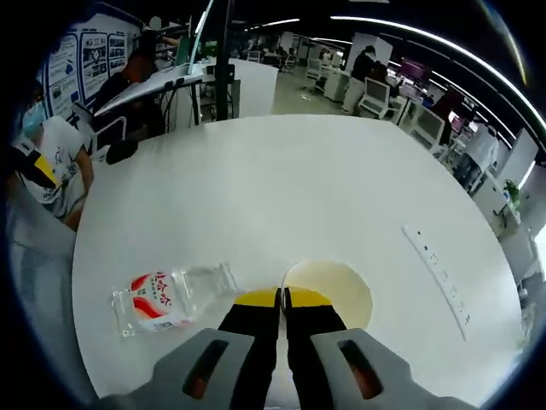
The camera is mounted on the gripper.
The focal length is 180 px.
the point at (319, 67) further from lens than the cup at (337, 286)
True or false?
true

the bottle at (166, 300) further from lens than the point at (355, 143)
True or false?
false

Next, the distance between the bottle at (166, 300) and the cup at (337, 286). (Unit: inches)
About 5.4 inches.

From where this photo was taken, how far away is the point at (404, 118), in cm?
Depth: 241.1 centimetres.

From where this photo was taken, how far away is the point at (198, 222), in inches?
Roughly 8.9 inches.

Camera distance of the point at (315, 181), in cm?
The point at (315, 181) sits about 31.3 centimetres away.

